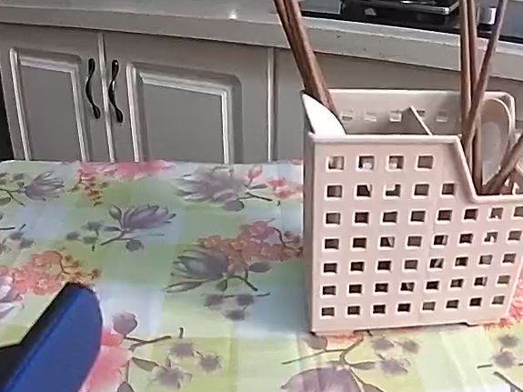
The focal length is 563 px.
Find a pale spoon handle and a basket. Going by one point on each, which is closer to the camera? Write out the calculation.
Pale spoon handle: at (494, 120), depth ≈ 38.7 cm
Basket: at (415, 238), depth ≈ 33.9 cm
Comparison: 33.9 < 38.7
Closer to the camera: basket
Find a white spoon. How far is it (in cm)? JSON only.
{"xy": [319, 111], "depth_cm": 31.2}
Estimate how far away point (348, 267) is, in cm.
33.9
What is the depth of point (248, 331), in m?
0.363
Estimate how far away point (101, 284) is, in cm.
39.5
